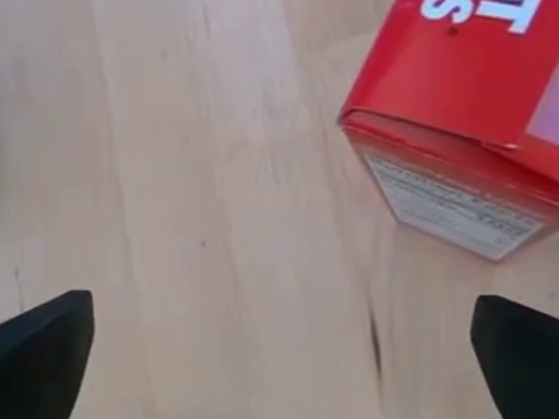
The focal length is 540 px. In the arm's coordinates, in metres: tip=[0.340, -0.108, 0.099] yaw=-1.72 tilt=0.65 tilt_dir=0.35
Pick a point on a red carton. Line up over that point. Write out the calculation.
Red carton: at (543, 4)
Spot straight below the gripper: (352, 325)
Gap right in the image ≈ 0.050 m
Gap up in the image ≈ 0.047 m
Image right, in the arm's axes = (cos(yaw), sin(yaw)) = (cos(-1.72), sin(-1.72)) = (-0.149, -0.989)
Image up, in the arm's axes = (-sin(yaw), cos(yaw)) = (0.989, -0.149)
Move = gap right × image right + gap up × image up = 0.050 × (-0.149, -0.989) + 0.047 × (0.989, -0.149) = (0.039, -0.056) m
Goal = tip + move = (0.340, -0.108) + (0.039, -0.056) = (0.379, -0.164) m
Length of the move = √(0.039² + (-0.056)²) = 0.068 m
Already lined up (within 0.02 m)? 0.068 ≥ 0.02, so no
